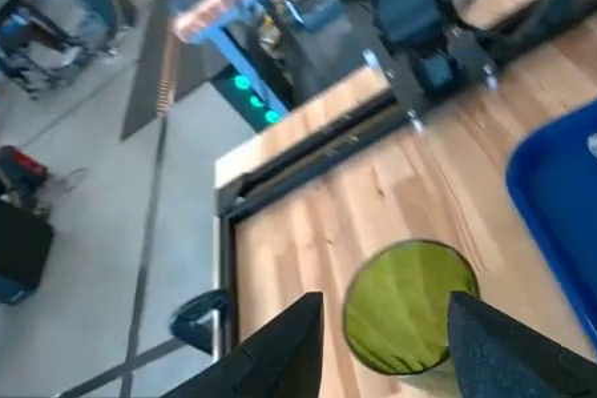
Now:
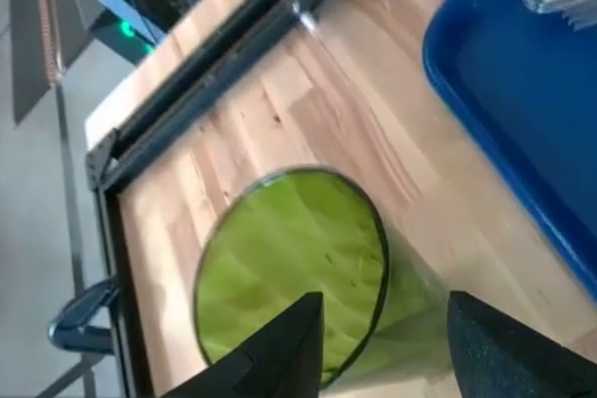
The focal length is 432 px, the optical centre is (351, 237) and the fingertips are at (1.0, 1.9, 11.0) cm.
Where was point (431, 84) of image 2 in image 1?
[508, 191]
